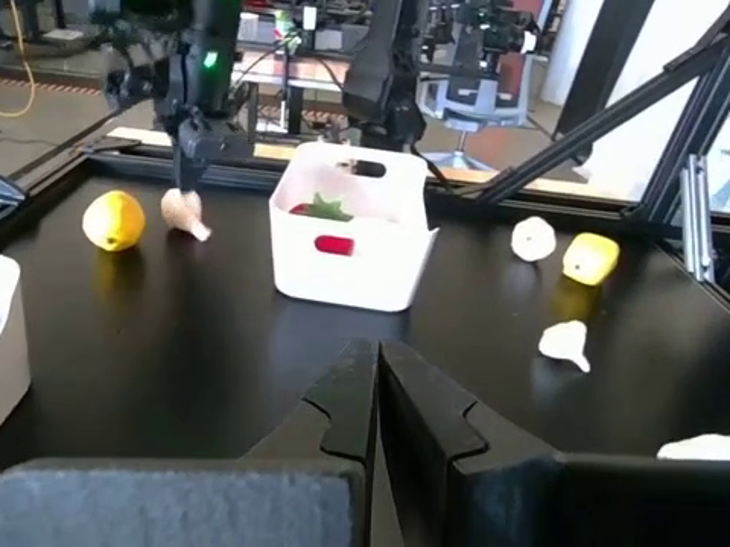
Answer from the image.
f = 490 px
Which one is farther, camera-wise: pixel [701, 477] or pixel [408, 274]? The more distant is pixel [408, 274].
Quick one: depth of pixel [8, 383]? It's roughly 10.5 inches from the lens.
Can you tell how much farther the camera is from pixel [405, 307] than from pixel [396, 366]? Pixel [405, 307] sits 13.2 inches further back.
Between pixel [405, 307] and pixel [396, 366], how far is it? It comes to 13.3 inches.
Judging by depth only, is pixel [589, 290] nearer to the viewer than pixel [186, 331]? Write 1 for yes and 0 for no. 0
